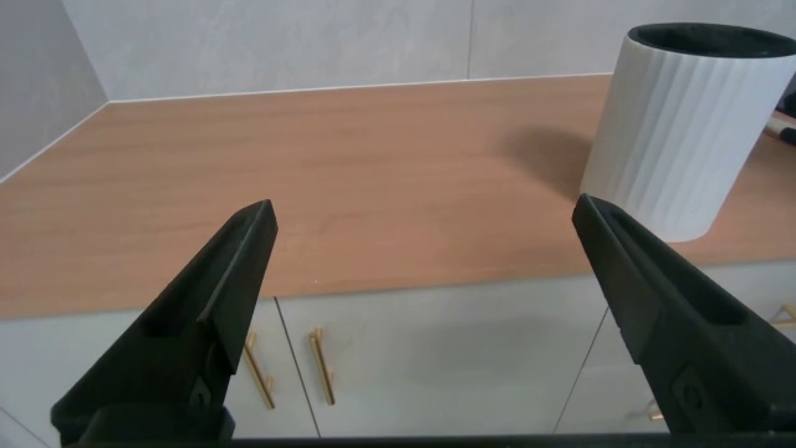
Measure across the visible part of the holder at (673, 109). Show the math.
True size ≈ 15.1 cm
Edge pixels: (613, 76), (750, 152)
Size in the image = sqrt((750 - 613)^2 + (152 - 76)^2) = 157 px
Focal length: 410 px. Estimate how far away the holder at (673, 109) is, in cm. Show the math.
Distance from the camera = focal length * true size / size in the image = 410 * 15.1 / 157 = 39.4 cm
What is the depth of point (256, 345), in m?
0.48
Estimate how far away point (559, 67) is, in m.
0.92
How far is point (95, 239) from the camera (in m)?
0.48
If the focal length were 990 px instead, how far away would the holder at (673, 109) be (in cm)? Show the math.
Distance from the camera = focal length * true size / size in the image = 990 * 15.1 / 157 = 95.2 cm
